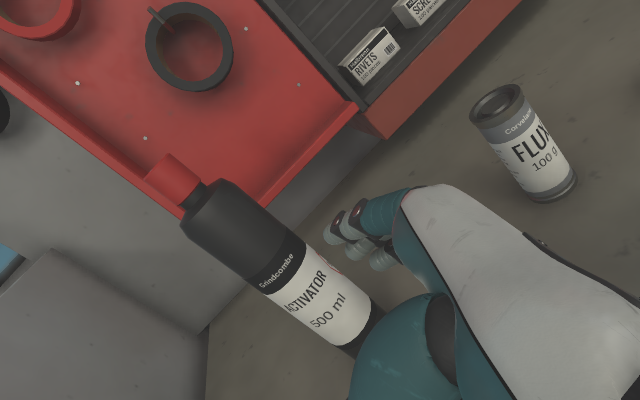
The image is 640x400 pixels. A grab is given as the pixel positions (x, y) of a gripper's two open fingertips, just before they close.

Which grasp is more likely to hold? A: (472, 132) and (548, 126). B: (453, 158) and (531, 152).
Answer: A

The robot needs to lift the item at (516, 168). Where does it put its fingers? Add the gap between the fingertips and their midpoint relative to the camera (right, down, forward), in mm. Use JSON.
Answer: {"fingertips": [[475, 147], [546, 102]], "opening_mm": 71, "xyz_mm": [183, -71, 364]}

